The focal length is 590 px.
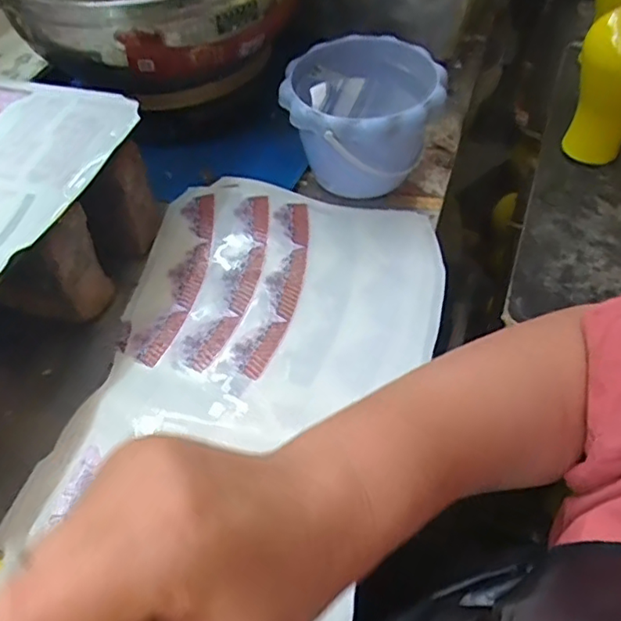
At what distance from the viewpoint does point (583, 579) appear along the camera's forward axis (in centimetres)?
24.8

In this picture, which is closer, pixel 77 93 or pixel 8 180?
pixel 8 180

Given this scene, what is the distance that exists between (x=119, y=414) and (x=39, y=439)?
6.8cm

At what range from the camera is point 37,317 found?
520 millimetres

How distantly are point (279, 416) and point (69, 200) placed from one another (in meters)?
0.233

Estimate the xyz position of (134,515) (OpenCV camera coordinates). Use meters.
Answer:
(-0.047, 0.055, 0.158)

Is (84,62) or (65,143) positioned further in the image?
(84,62)

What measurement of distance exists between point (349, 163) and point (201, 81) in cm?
17.0

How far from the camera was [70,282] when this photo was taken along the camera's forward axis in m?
0.485

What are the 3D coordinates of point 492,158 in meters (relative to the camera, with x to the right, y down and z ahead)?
(0.351, -0.294, 1.145)

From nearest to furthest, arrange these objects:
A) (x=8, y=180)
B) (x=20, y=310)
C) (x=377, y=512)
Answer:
(x=377, y=512), (x=8, y=180), (x=20, y=310)

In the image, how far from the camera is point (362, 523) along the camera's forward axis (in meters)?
0.213

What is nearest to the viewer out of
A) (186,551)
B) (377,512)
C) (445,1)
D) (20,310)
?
(186,551)

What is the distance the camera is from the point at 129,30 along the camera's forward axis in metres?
0.513

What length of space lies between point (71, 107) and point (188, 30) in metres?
0.122

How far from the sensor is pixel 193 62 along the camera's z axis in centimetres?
55.1

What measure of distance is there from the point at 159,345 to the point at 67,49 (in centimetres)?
28.5

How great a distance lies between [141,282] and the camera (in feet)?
1.877

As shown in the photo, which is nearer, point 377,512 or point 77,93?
point 377,512

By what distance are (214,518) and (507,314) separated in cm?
52.4

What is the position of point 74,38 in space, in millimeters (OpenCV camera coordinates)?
(-211, -243, 531)

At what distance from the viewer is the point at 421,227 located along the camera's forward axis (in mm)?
602

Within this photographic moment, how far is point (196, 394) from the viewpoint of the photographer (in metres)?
0.486
